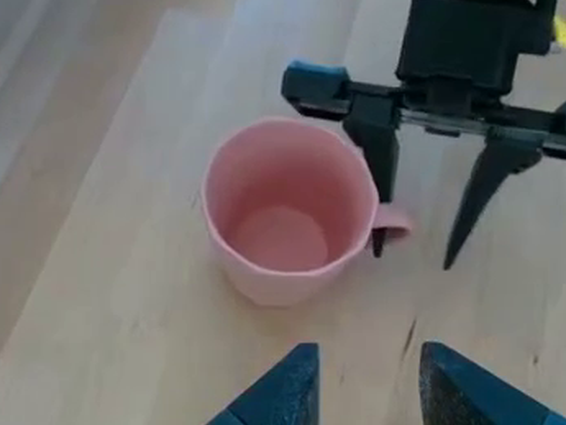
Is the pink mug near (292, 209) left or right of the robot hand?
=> left
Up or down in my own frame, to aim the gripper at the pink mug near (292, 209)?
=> down
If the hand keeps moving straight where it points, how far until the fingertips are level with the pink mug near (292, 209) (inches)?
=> roughly 9.8 in
